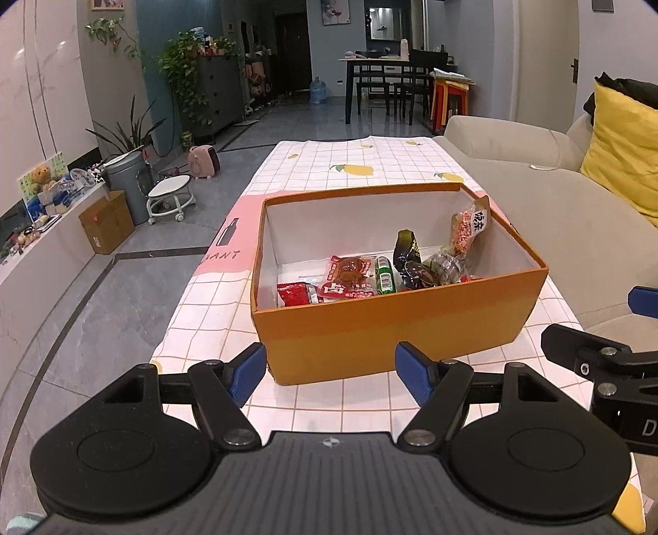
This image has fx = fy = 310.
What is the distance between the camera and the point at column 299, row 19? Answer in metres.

4.102

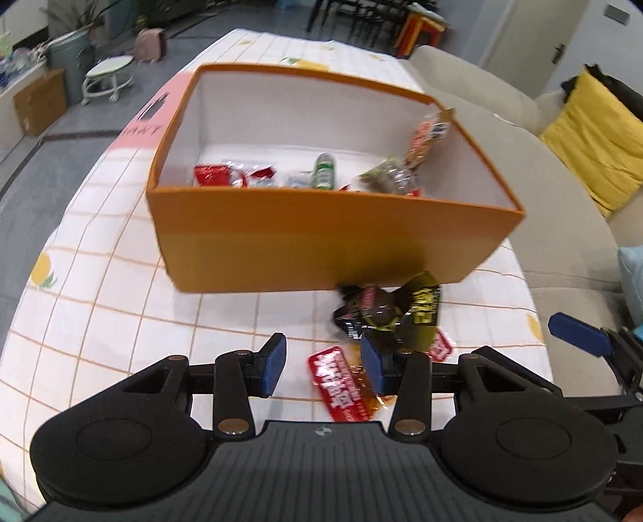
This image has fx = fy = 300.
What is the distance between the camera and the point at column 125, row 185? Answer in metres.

0.275

